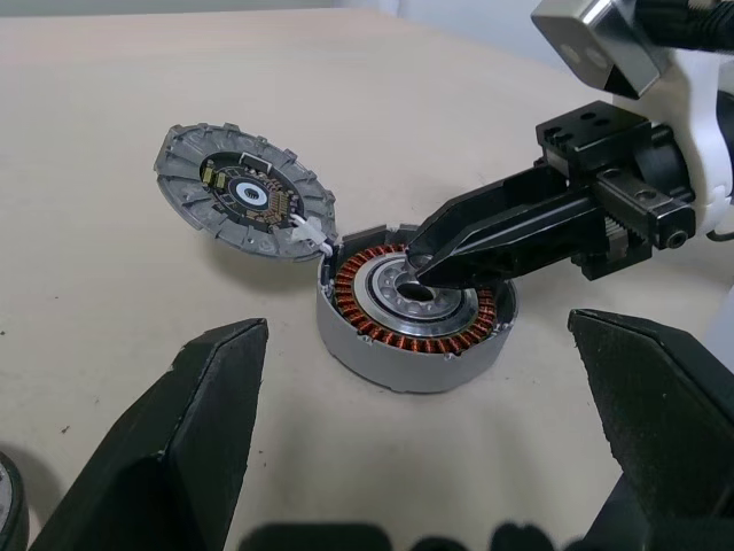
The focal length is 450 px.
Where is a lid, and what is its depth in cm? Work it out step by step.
Location: (243, 189)
Opposite edges: (161, 150), (336, 235)
Apparent span = √((336 − 161)² + (235 − 150)²) = 195 px
Real span ≈ 8.4 cm
Depth = focal length × real span / apparent span = 450 × 8.4 / 195 = 19.4 cm
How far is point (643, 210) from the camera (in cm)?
13.8
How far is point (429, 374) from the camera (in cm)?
17.6
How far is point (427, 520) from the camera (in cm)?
14.9
